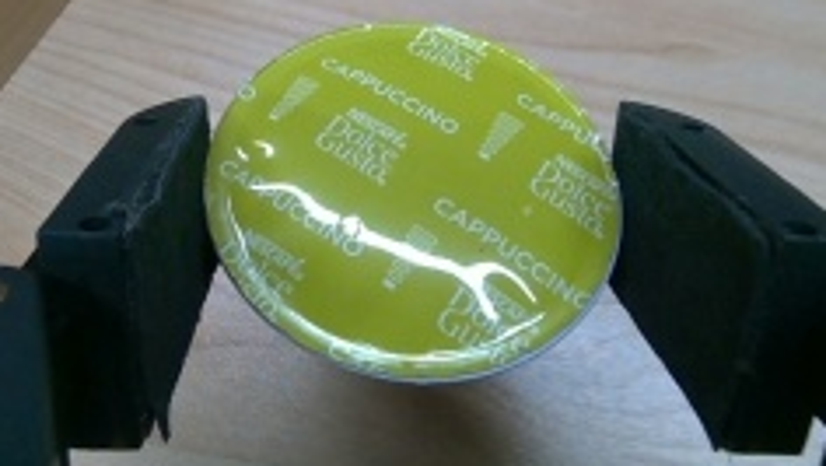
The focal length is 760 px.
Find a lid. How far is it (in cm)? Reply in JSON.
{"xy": [414, 211], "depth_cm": 8.2}
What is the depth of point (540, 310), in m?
0.077
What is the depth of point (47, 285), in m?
0.067
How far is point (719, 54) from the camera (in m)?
0.175
